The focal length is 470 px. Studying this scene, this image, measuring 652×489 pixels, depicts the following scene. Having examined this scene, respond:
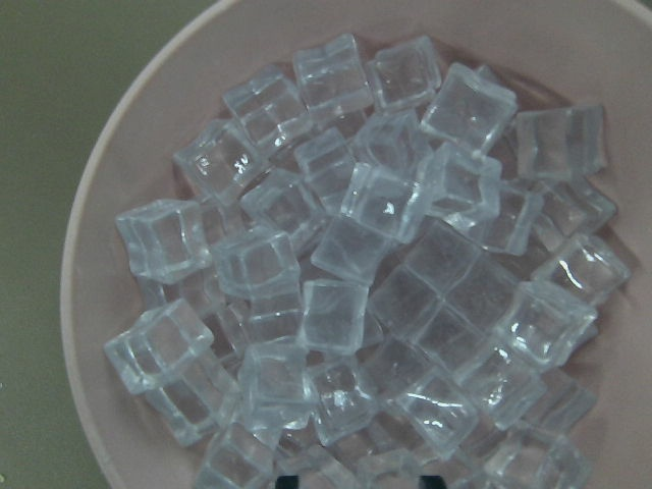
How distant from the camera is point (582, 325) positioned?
0.170 meters

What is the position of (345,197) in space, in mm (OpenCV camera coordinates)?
(7, -18, 174)

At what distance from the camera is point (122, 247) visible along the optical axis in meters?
0.164

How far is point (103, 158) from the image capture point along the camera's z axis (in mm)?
150

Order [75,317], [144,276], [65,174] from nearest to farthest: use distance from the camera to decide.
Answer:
1. [75,317]
2. [144,276]
3. [65,174]

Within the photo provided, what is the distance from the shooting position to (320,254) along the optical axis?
0.576 ft

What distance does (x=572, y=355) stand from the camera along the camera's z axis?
0.593 ft

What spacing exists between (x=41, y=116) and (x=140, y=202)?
14.1 centimetres

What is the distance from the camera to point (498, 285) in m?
0.176

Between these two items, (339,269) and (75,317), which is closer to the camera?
(75,317)

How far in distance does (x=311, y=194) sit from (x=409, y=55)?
0.203ft

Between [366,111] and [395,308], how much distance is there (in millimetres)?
75

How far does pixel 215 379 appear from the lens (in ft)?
0.557

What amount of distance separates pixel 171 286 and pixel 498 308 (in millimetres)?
120

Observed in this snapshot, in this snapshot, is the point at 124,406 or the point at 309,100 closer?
the point at 124,406

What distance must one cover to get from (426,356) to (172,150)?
0.396 feet

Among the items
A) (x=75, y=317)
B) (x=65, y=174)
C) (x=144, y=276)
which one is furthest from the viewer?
(x=65, y=174)

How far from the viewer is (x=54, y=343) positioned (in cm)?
24.5

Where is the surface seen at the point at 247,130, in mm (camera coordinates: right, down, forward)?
(-30, -44, 178)

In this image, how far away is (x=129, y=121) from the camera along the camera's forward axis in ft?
0.499

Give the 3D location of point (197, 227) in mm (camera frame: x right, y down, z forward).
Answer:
(-48, -7, 174)

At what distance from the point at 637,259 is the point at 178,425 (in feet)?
0.581

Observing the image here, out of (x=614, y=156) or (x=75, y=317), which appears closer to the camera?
(x=75, y=317)
